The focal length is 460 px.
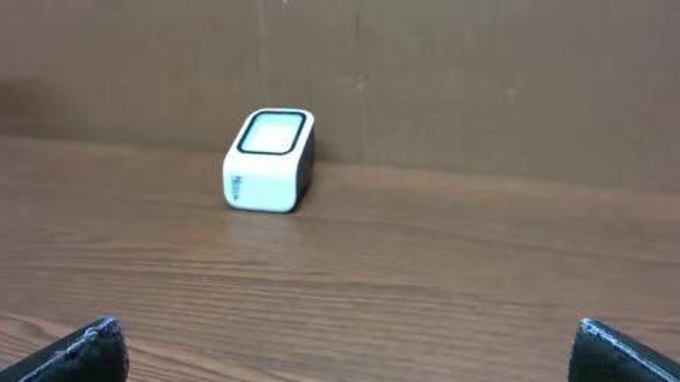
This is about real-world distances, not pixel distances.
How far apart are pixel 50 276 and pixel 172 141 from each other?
34.9 cm

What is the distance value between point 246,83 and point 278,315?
1.295 feet

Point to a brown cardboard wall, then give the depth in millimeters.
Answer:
(464, 50), 559 millimeters

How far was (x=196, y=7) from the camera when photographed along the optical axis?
643 mm

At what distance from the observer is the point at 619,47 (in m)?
0.51

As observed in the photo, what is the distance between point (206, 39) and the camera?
2.159 feet

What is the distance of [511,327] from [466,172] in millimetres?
293

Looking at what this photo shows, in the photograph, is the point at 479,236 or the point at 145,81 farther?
the point at 145,81

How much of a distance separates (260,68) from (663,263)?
0.53m

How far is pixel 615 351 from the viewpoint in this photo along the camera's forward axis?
80 mm

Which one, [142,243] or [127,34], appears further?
[127,34]

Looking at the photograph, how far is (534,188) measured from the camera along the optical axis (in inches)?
22.65

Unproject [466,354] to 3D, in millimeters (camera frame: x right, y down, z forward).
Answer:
(92, 119, 338)

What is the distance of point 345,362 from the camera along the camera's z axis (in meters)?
0.34

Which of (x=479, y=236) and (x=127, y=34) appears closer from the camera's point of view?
(x=479, y=236)

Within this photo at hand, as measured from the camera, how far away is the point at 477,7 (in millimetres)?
535

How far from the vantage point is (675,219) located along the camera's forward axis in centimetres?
49.4

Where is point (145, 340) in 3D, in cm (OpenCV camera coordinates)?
(-15.2, 11.6, 36.4)
